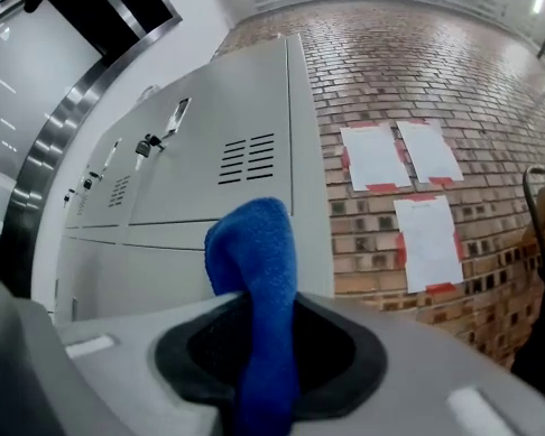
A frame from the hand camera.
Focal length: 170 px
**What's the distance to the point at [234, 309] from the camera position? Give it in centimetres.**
8.2 centimetres

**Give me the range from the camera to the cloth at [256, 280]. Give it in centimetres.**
10.0 centimetres

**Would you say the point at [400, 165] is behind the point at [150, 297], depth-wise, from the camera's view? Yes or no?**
yes

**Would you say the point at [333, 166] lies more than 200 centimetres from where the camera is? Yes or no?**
no

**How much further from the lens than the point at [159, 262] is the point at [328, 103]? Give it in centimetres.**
53.6 centimetres

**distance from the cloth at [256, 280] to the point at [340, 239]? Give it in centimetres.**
49.8 centimetres

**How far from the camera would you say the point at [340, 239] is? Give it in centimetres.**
53.8 centimetres

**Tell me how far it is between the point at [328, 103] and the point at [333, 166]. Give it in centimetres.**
39.0 centimetres

